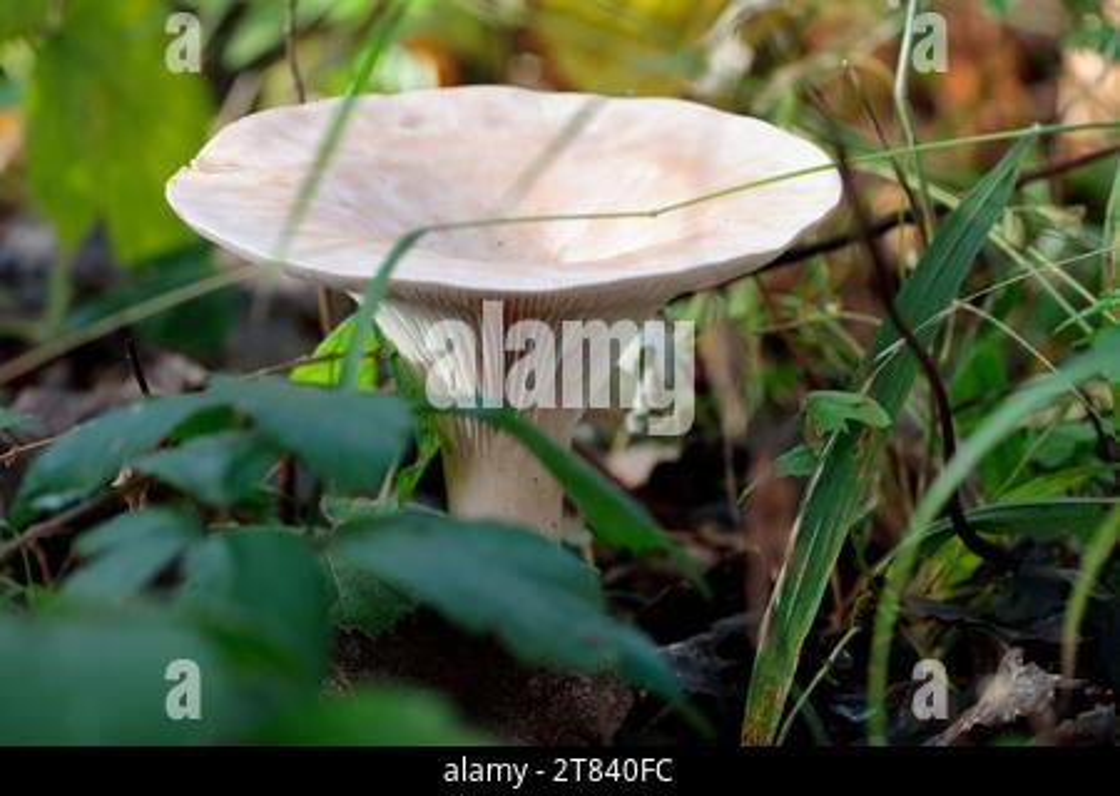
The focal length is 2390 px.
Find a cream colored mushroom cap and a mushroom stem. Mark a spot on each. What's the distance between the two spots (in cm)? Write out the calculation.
Cream colored mushroom cap: pixel (491, 182), depth: about 57.0 cm
Mushroom stem: pixel (484, 376), depth: about 53.0 cm
Offset across the image: about 4.7 cm
Depth offset = 57.0 - 53.0 = 4.0 cm
Distance = sqrt(offset across the image^2 + depth offset^2) = sqrt(4.7^2 + 4.0^2) = 6.2 cm
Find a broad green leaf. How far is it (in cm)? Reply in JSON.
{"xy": [862, 446], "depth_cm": 51.8}
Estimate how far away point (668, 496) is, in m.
0.681
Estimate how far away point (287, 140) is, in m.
0.547
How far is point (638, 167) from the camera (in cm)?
56.6
